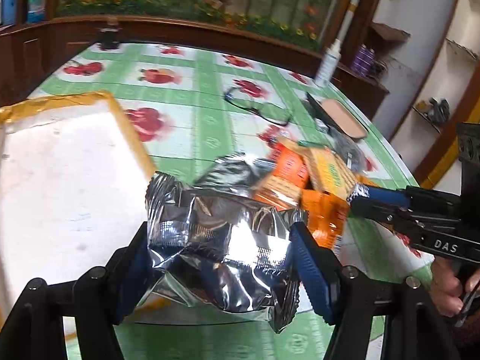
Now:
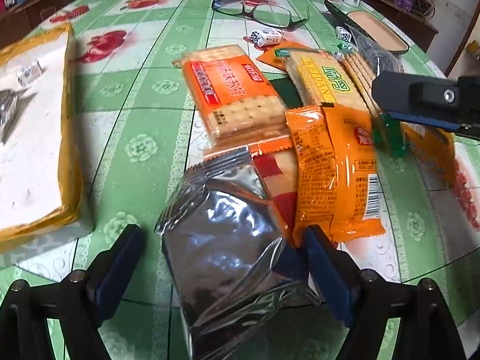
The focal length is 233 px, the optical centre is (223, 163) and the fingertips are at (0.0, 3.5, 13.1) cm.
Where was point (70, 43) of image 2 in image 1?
[120, 116]
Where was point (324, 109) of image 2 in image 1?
[325, 194]
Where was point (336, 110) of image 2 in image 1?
[331, 196]
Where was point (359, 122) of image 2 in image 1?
[342, 206]
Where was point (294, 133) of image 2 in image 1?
[305, 206]
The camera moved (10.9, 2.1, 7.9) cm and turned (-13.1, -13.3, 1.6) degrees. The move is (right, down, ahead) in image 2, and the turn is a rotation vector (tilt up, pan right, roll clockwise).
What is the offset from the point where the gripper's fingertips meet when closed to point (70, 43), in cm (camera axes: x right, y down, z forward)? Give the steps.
In image 1: (120, 116)
Lens distortion: too large to triangulate
Estimated depth ≈ 18.8 cm
Right of the camera ≈ -16.7 cm
Down from the camera ≈ -13.2 cm
Offset = (right, down, depth) − fingertips = (-16.7, -13.2, 18.8) − (0.0, 3.5, 13.1) = (-16.7, -16.7, 5.7) cm
If I closed now, would that point be between the fingertips? no
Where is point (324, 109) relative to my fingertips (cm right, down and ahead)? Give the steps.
In image 1: (325, 194)
Lens distortion: too large to triangulate
Estimated depth ≈ 13.1 cm
Right of the camera ≈ 6.2 cm
Down from the camera ≈ -3.4 cm
Offset = (right, down, depth) − fingertips = (6.2, -3.4, 13.1) − (0.0, 3.5, 13.1) = (6.2, -6.9, 0.0) cm
If I closed now, would that point be between the fingertips? no
